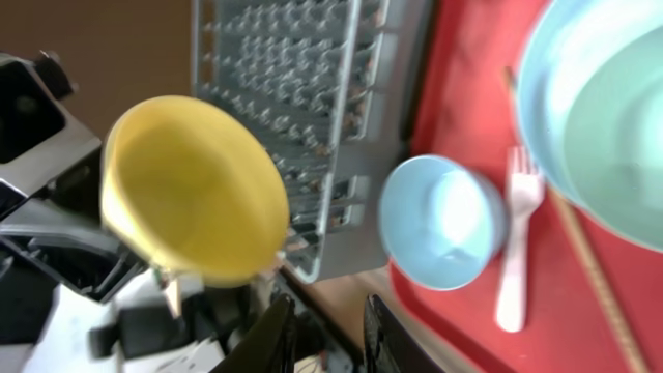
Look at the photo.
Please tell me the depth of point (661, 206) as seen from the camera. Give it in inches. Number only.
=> 8.1
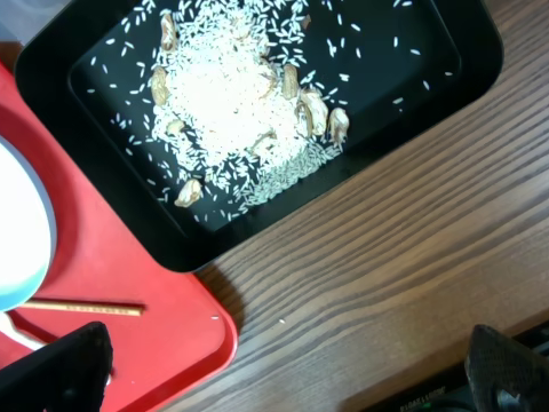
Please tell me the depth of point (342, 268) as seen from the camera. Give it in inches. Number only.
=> 12.2
